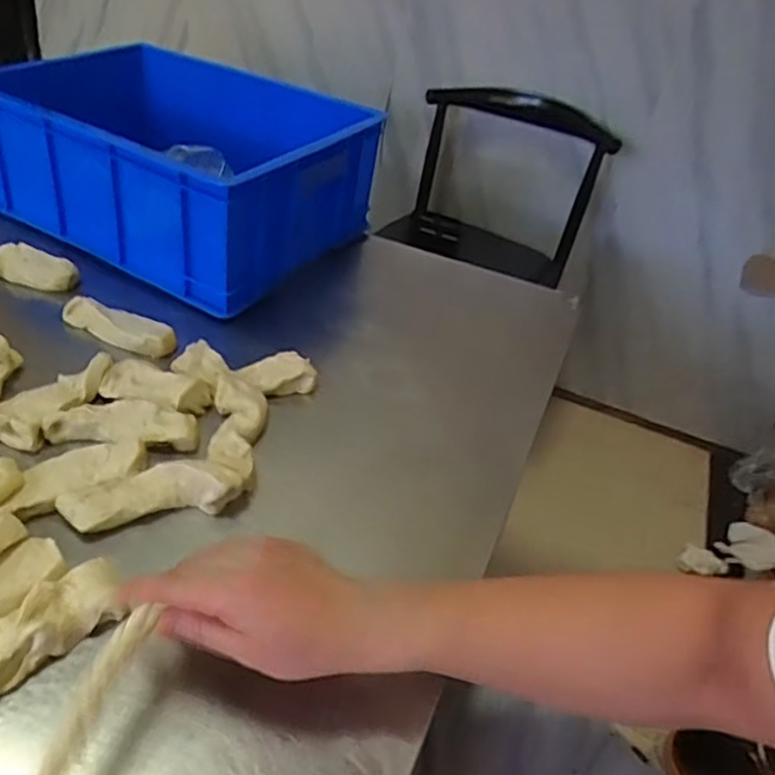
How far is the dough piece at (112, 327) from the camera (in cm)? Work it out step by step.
Edges: (62, 309), (176, 347)
True size ≈ 14.1 cm
Size in the image = √((176 − 62)² + (347 − 309)²) = 120 px
Focal length ≈ 680 px
Depth = focal length × true size ÷ size in the image = 680 × 14.1 ÷ 120 = 79.9 cm
